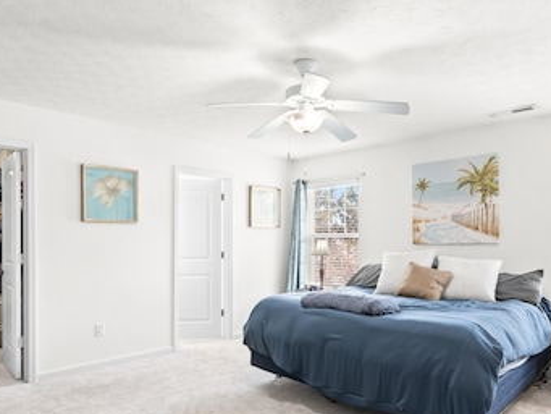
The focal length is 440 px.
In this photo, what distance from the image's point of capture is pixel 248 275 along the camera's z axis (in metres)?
5.71

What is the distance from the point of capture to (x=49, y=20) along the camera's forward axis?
95.7 inches

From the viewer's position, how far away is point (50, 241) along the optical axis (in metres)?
4.00

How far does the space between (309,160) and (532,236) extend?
2.98 metres

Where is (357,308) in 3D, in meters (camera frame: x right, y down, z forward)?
(0.59, 0.72, 3.06)

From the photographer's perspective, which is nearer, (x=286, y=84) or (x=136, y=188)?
(x=286, y=84)

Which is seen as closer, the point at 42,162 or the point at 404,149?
the point at 42,162

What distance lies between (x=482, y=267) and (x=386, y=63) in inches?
82.5

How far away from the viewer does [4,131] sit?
12.4 ft

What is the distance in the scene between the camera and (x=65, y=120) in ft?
13.7

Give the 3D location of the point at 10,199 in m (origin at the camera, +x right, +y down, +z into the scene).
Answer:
(-2.44, -0.05, 4.16)

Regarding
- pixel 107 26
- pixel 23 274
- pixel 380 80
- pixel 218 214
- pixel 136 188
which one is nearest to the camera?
pixel 107 26

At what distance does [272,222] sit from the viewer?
6018mm

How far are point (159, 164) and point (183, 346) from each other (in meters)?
2.07

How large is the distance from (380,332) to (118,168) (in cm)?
303

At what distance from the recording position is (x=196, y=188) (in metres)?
5.59

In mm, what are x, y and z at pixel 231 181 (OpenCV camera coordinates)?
(-535, -292, 5559)

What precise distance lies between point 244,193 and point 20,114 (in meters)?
2.62

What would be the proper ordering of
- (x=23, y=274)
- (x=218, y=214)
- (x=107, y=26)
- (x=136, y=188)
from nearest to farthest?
(x=107, y=26)
(x=23, y=274)
(x=136, y=188)
(x=218, y=214)

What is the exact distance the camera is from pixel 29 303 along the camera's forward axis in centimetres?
383

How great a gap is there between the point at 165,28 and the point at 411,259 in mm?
3119

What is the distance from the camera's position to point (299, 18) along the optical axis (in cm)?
235

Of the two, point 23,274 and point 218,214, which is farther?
point 218,214
